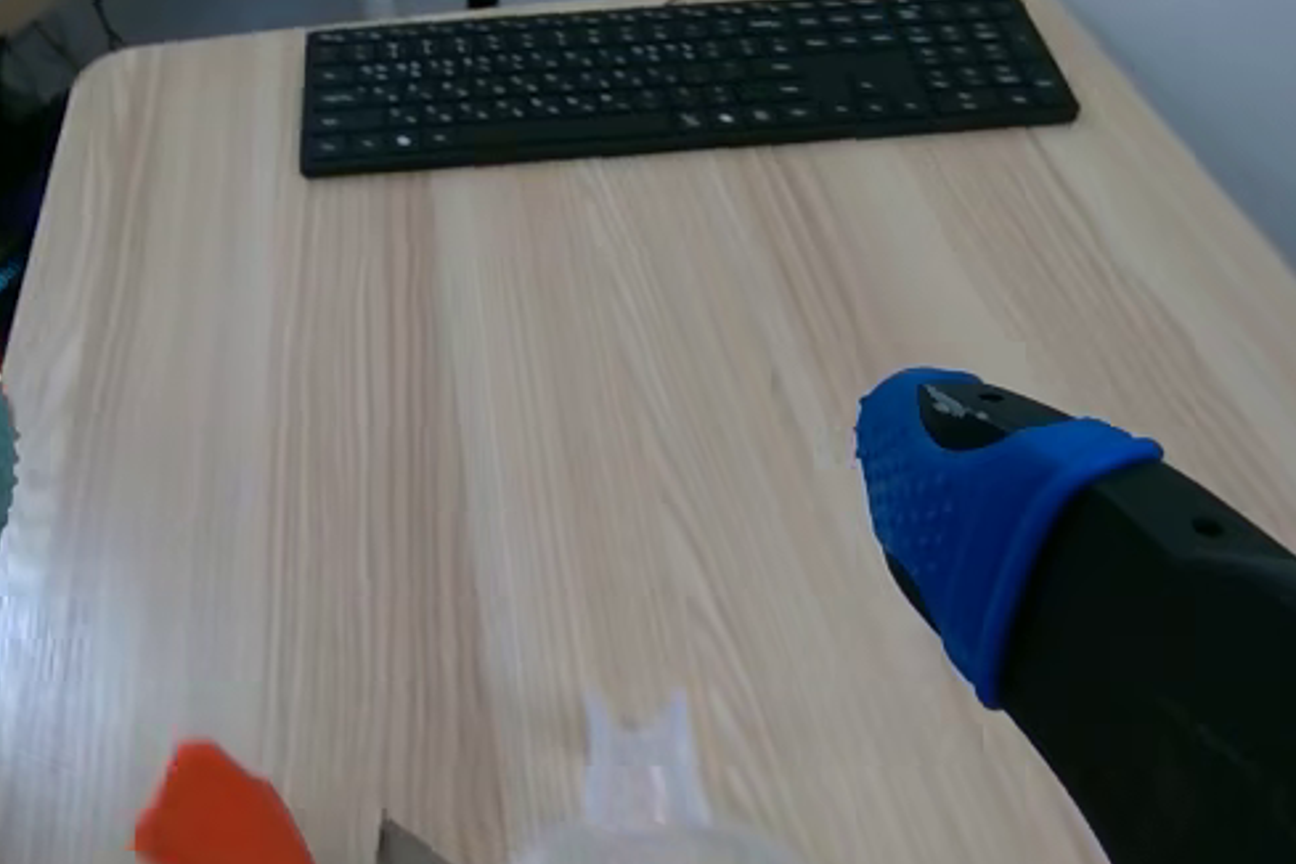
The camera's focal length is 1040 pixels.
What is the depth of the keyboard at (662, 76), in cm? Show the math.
True size ≈ 41.5 cm
Endpoints: (301, 103), (1047, 49)
Size in pixels = √((1047 − 301)² + (103 − 49)²) = 748 px
Distance from the camera = focal length × true size ÷ size in pixels = 1040 × 41.5 ÷ 748 = 57.7 cm
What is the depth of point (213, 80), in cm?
60.5
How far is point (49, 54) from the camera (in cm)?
105.5
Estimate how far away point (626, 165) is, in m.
0.543
